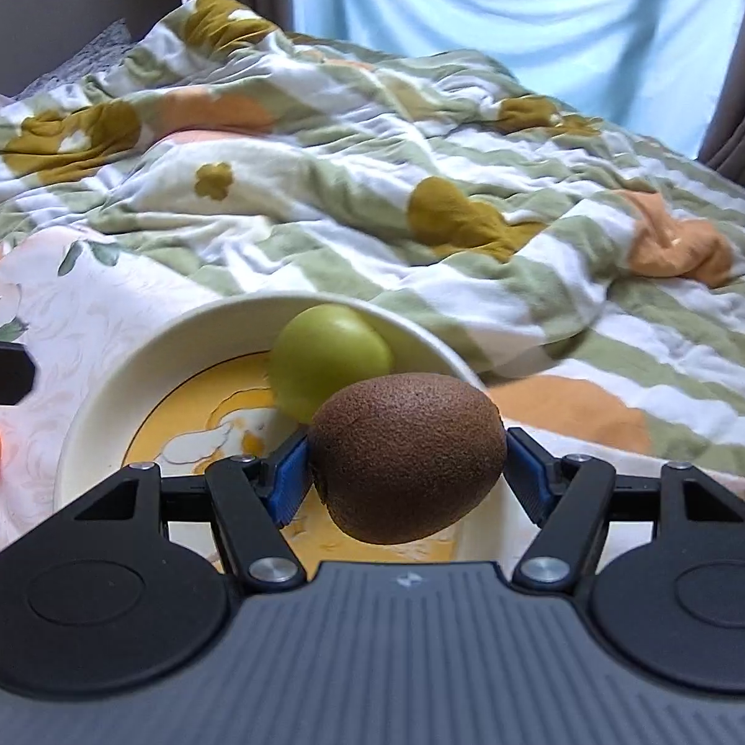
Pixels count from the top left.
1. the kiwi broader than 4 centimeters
yes
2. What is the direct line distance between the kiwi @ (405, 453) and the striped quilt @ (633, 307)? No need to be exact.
roughly 56 centimeters
